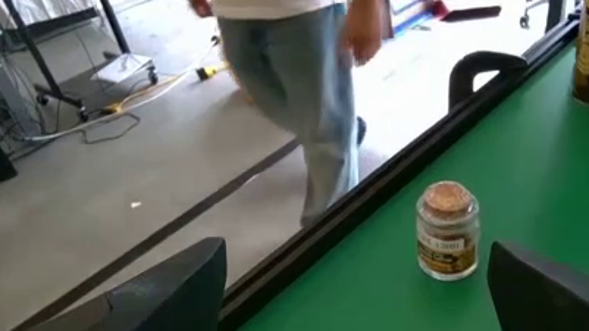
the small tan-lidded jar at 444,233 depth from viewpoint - 0.296m
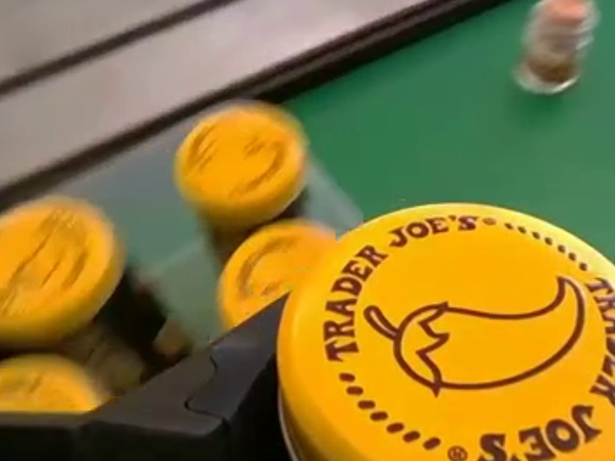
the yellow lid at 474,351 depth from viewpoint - 0.065m
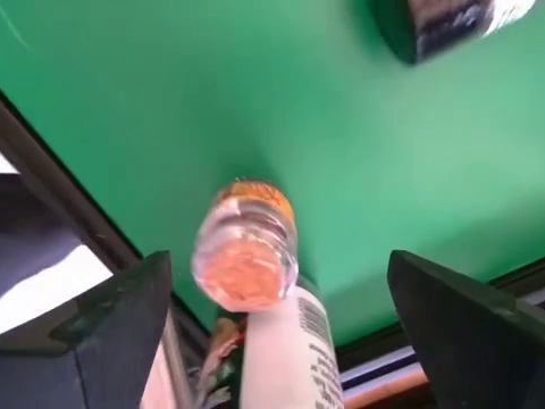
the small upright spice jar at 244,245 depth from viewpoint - 0.134m
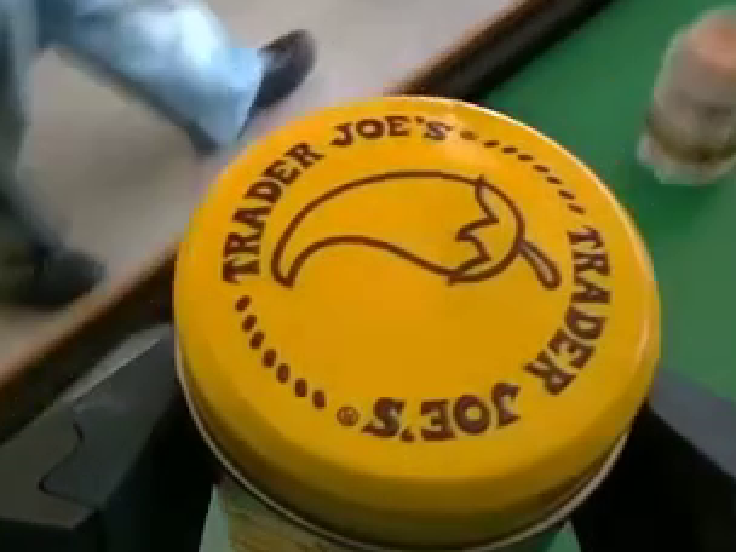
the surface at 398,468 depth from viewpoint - 0.068m
